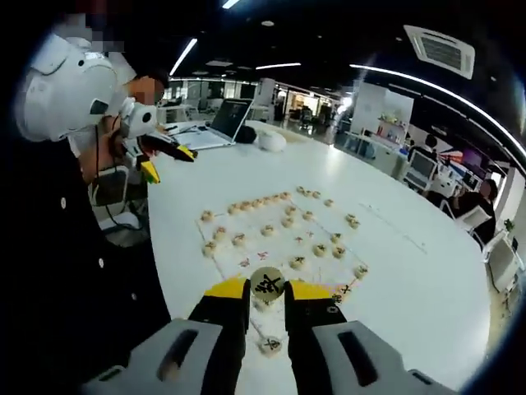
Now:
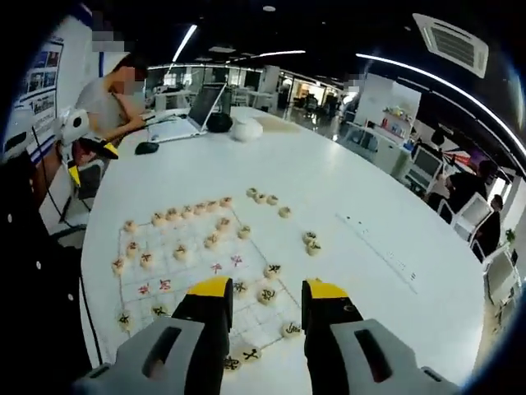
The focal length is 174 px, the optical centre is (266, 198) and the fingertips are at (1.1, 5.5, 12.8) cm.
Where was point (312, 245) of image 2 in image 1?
[353, 222]
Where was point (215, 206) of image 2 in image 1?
[278, 199]
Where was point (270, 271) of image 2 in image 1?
[336, 237]
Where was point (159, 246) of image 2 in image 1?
[246, 228]
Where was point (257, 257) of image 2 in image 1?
[322, 231]
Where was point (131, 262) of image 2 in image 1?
[223, 243]
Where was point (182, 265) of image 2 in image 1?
[272, 240]
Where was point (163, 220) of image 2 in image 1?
[239, 210]
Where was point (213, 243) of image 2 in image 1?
[291, 223]
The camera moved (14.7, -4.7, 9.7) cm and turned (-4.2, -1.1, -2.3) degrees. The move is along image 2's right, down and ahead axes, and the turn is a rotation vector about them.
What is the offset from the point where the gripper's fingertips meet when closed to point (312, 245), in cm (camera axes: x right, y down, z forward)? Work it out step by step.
Same point in image 1: (353, 222)
Lens distortion: too large to triangulate
Estimated depth ≈ 30.2 cm
Right of the camera ≈ 8.3 cm
Down from the camera ≈ 8.5 cm
From the fingertips = (right, down, depth) - fingertips = (8.3, 8.5, 30.2) - (1.1, 5.5, 12.8) = (7.2, 3.0, 17.4) cm
Between the fingers? no
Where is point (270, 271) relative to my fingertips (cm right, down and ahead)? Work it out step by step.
Same point in image 1: (336, 237)
Lens distortion: too large to triangulate
Estimated depth ≈ 24.8 cm
Right of the camera ≈ 0.6 cm
Down from the camera ≈ 11.0 cm
From the fingertips = (right, down, depth) - fingertips = (0.6, 11.0, 24.8) - (1.1, 5.5, 12.8) = (-0.5, 5.5, 12.0) cm
Between the fingers? no
